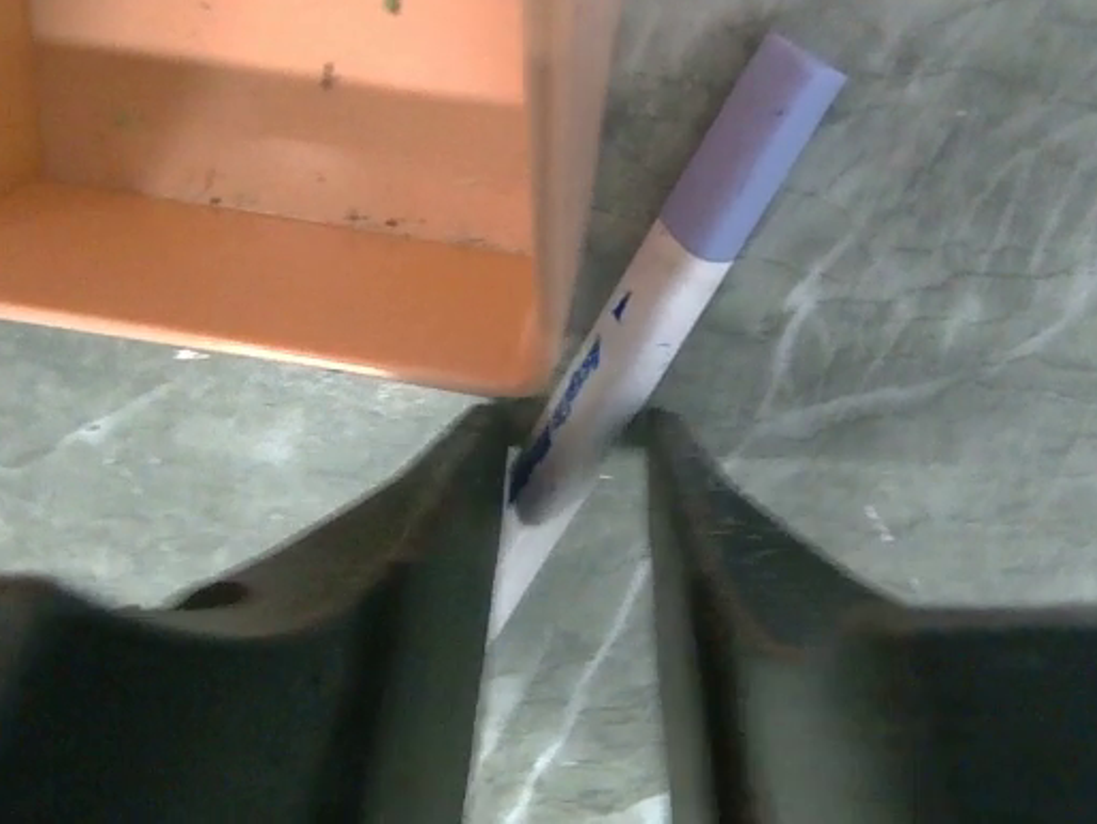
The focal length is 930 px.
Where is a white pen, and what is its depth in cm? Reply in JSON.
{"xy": [784, 97], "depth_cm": 12.4}
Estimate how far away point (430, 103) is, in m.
0.131
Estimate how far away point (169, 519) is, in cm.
16.5
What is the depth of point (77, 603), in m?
0.036
